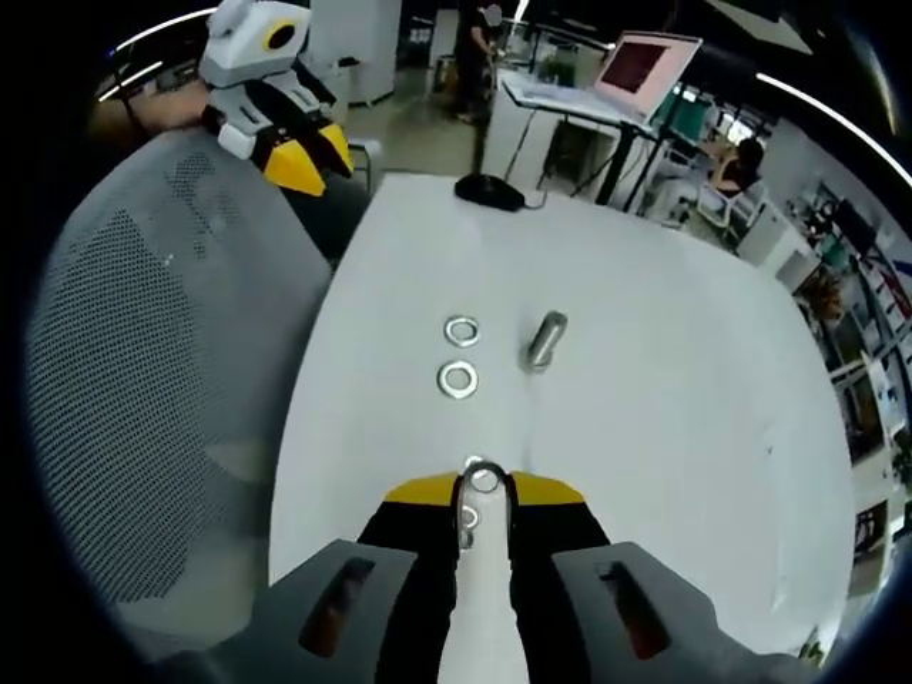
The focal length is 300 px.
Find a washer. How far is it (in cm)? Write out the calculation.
Position in the image: (458, 392)
Edge pixels: (438, 380), (478, 380)
Span in the image = 478 - 438 = 40 px
Real span ≈ 3.5 cm
Distance from the camera = focal length · real span / span in the image = 300 · 3.5 / 40 = 26.2 cm
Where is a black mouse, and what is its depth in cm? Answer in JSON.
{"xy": [479, 188], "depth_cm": 41.7}
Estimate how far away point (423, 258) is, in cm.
34.8
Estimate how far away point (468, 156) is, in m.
2.31
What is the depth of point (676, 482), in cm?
23.1
